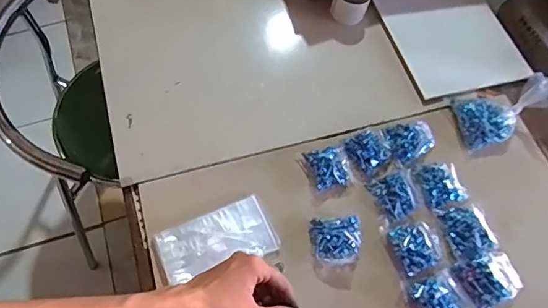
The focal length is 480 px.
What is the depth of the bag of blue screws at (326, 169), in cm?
70.5
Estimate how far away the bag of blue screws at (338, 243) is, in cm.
65.3
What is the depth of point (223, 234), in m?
0.650
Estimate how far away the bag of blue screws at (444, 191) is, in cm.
68.7
